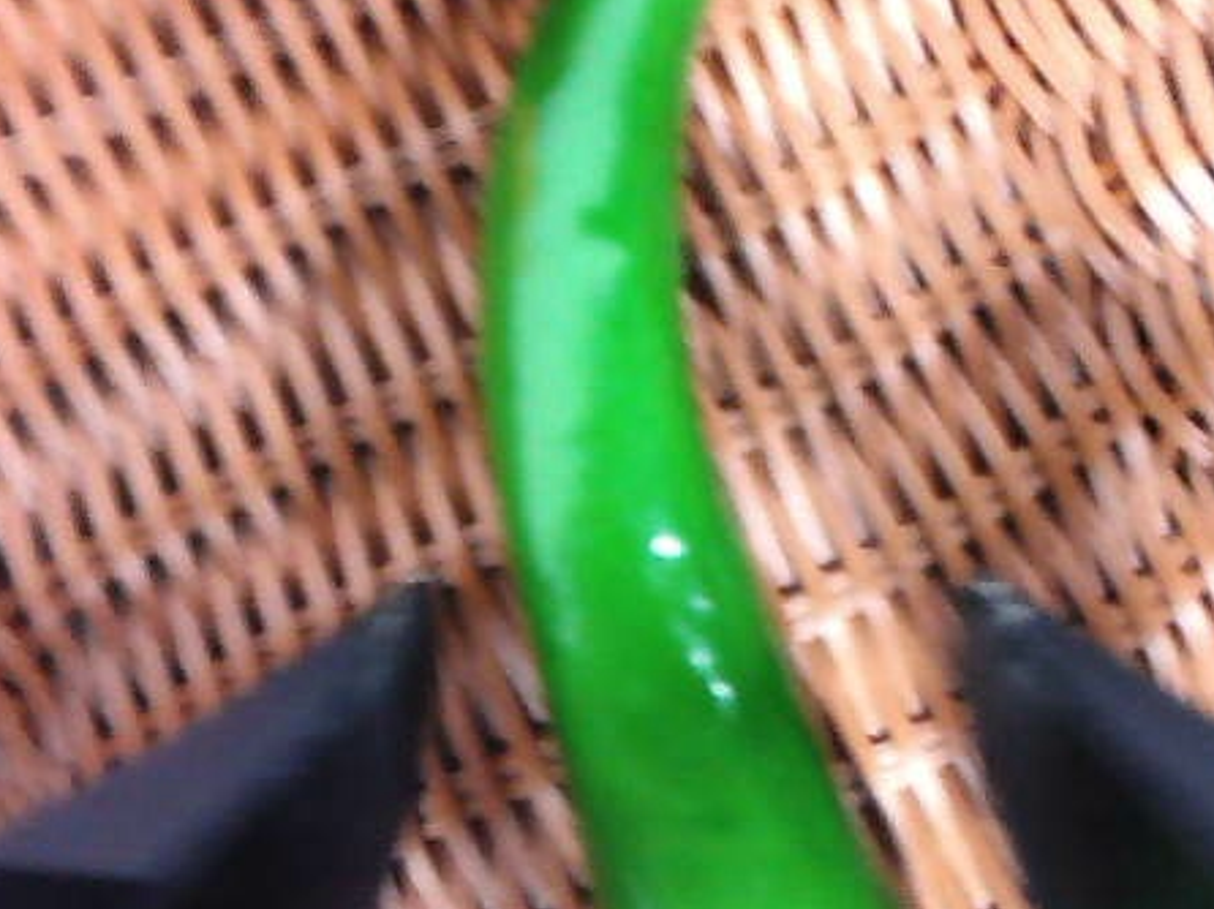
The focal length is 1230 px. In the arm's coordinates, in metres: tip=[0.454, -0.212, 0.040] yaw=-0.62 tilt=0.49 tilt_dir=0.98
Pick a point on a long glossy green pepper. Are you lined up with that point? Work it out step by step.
Long glossy green pepper: at (627, 526)
Going straight down, the gripper lands at: (700, 616)
Error right in the picture ≈ -0.006 m
Error up in the picture ≈ 0.009 m
Picture right, in the arm's axes = (cos(yaw), sin(yaw)) = (cos(-0.62), sin(-0.62)) = (0.814, -0.581)
Picture up, in the arm's axes = (-sin(yaw), cos(yaw)) = (0.581, 0.814)
Move = error right × picture right + error up × picture up = -0.006 × (0.814, -0.581) + 0.009 × (0.581, 0.814) = (0.000, 0.011) m
New position = tip + move = (0.454, -0.212) + (0.000, 0.011) = (0.454, -0.201) m
Length of the move = √(0.000² + 0.011²) = 0.011 m
Lined up (within 0.02 m)? 0.011 < 0.02, so yes
